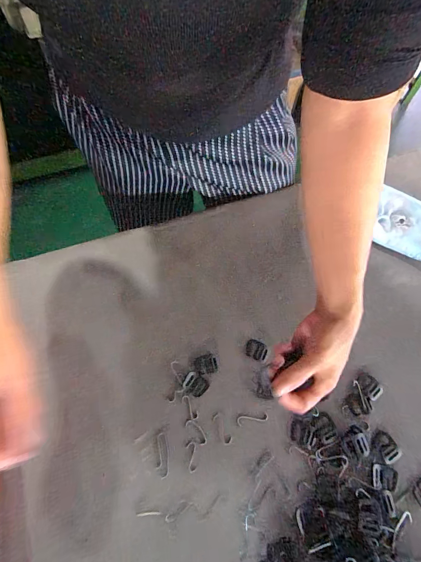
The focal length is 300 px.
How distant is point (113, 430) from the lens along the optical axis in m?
0.373

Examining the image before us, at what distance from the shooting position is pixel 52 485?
1.145 ft

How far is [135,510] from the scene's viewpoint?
0.341 metres

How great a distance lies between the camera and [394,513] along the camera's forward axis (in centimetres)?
34.2

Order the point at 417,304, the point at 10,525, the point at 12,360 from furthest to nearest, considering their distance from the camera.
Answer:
the point at 417,304
the point at 10,525
the point at 12,360

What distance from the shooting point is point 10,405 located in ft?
0.736

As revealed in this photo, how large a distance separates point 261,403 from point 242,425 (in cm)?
3.6

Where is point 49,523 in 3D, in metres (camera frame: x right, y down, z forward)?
(-0.181, 0.272, 0.337)

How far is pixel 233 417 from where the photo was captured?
0.383 meters

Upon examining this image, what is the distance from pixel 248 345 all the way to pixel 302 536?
216mm

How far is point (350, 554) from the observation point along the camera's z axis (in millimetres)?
316

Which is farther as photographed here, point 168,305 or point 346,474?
point 168,305

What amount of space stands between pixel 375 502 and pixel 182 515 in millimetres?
220

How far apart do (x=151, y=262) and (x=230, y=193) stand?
191 mm

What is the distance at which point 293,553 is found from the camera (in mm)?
321

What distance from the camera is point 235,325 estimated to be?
44.2cm

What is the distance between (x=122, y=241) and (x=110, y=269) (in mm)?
49

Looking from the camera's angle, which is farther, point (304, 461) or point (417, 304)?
point (417, 304)

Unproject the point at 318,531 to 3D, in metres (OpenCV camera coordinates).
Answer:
(0.118, 0.274, 0.328)

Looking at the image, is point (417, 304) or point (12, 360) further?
point (417, 304)

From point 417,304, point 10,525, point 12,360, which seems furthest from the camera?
point 417,304

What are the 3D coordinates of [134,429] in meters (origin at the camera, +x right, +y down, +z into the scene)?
(-0.095, 0.185, 0.375)

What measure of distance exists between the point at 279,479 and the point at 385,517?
12.1 centimetres
